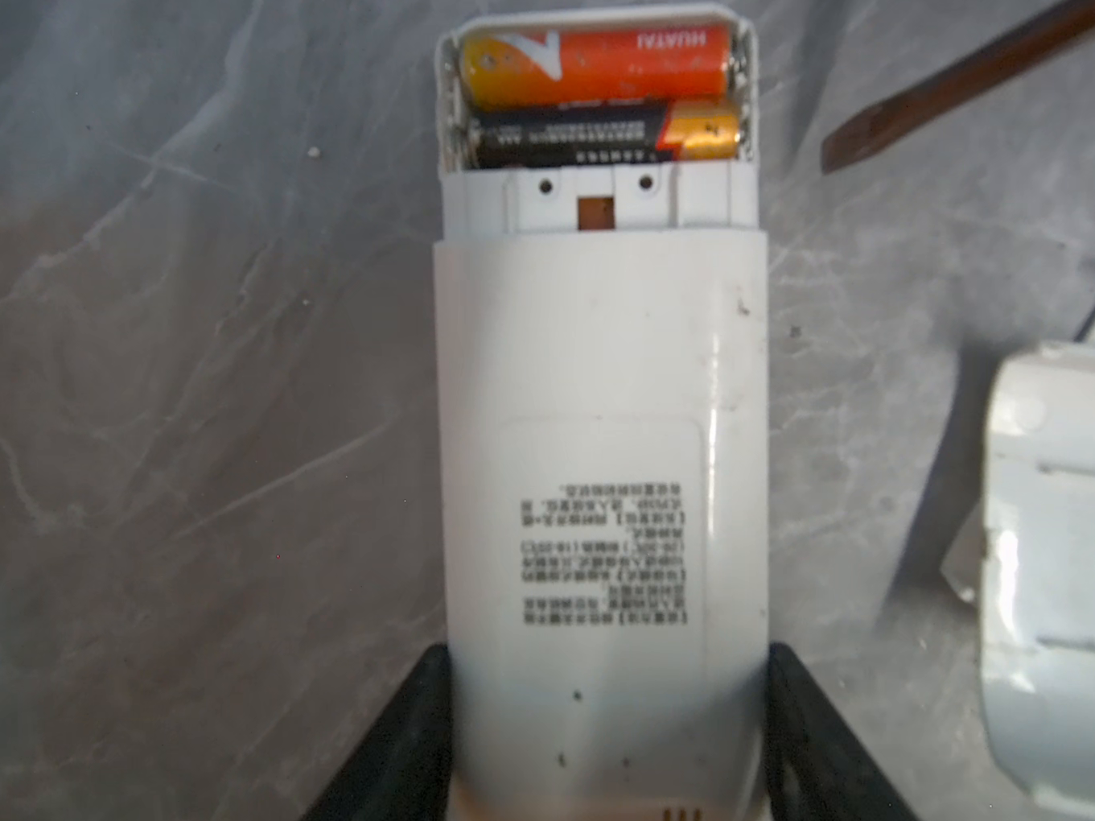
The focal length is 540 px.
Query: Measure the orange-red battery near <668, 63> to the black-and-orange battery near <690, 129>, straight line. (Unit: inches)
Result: My estimate is 0.4 in.
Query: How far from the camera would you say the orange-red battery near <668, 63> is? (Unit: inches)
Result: That's 3.4 in.
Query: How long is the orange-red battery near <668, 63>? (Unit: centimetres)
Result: close to 4.3 cm
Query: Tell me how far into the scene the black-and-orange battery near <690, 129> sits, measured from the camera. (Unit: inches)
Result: About 3.4 in from the camera.
